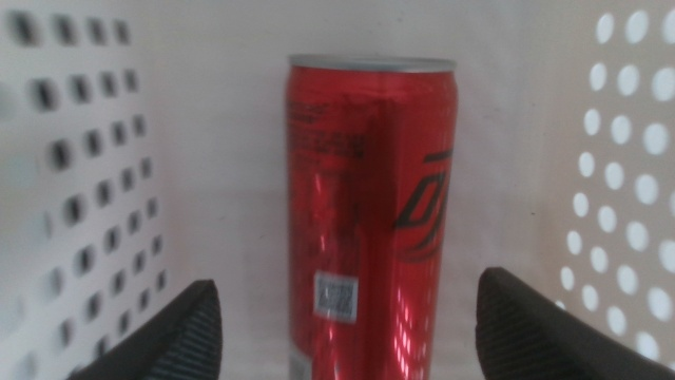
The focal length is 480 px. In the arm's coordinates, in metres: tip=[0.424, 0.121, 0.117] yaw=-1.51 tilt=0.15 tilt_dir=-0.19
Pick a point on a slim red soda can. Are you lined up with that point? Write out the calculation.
Slim red soda can: pixel (368, 211)
Where the gripper would land: (345, 256)
Error right in the picture ≈ 0.008 m
Error up in the picture ≈ 0.016 m
Picture right, in the arm's axes = (cos(yaw), sin(yaw)) = (cos(-1.51), sin(-1.51)) = (0.061, -0.998)
Picture up, in the arm's axes = (-sin(yaw), cos(yaw)) = (0.998, 0.061)
Move = error right × picture right + error up × picture up = 0.008 × (0.061, -0.998) + 0.016 × (0.998, 0.061) = (0.016, -0.007) m
Goal = tip + move = (0.424, 0.121) + (0.016, -0.007) = (0.440, 0.114) m
Length of the move = √(0.016² + (-0.007)²) = 0.017 m
Lined up (within 0.02 m)? 0.017 < 0.02, so yes
